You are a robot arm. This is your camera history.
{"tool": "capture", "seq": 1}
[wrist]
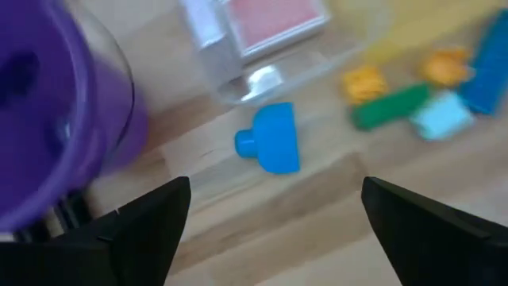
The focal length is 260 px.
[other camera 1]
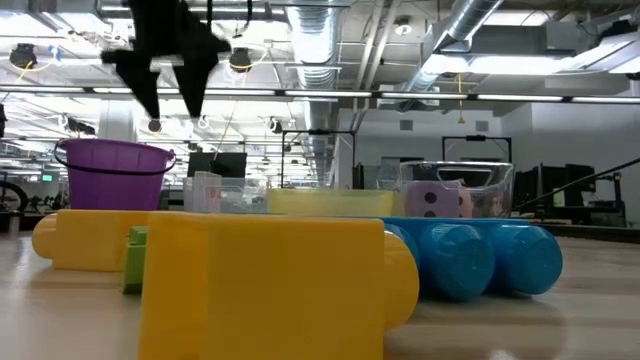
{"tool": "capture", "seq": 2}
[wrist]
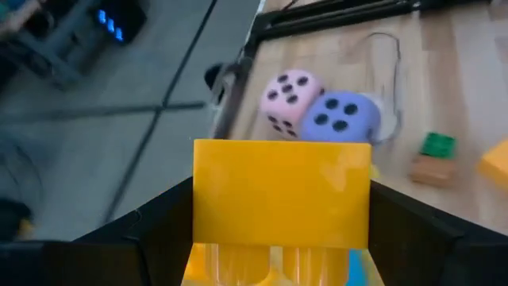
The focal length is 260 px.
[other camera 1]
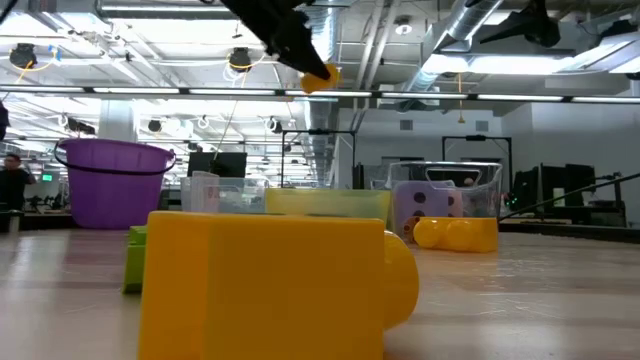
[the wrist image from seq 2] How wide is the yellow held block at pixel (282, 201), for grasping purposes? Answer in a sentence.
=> The yellow held block at pixel (282, 201) measures 3.6 centimetres across.
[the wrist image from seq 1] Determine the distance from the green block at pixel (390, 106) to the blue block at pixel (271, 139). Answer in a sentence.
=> The 3D distance between the green block at pixel (390, 106) and the blue block at pixel (271, 139) comes to 11.0 centimetres.
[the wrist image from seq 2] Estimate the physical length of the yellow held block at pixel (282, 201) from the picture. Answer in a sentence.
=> The actual length of the yellow held block at pixel (282, 201) is close to 6.3 centimetres.
